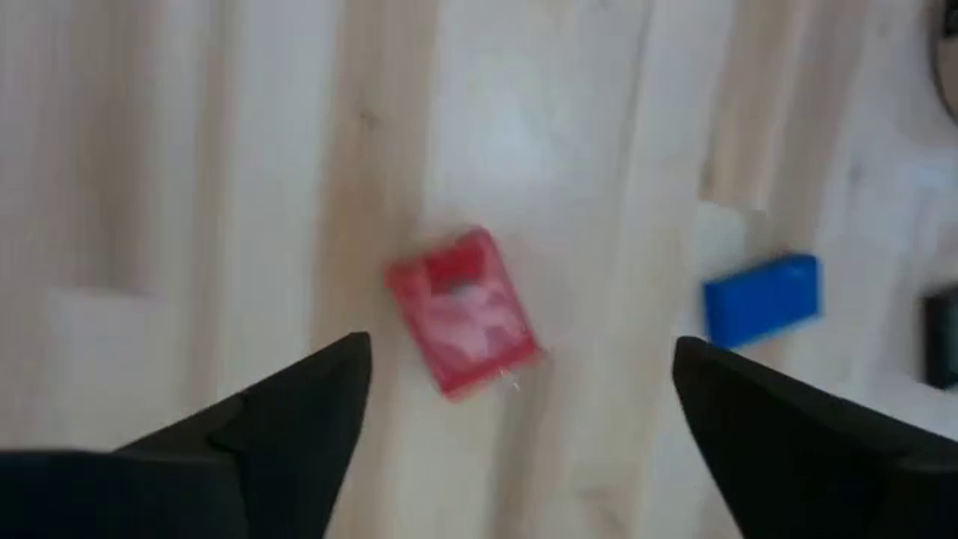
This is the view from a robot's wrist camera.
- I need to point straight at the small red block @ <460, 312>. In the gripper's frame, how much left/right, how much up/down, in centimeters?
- Left: 1.9 cm and down: 2.6 cm.
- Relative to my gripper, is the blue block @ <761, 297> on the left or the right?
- Right.
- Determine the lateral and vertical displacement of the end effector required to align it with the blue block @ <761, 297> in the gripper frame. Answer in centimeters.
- Right: 13.1 cm and down: 4.2 cm.
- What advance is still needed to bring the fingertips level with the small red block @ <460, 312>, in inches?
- Approx. 3.0 in.
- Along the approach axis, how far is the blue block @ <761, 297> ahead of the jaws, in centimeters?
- Approx. 13.0 cm.
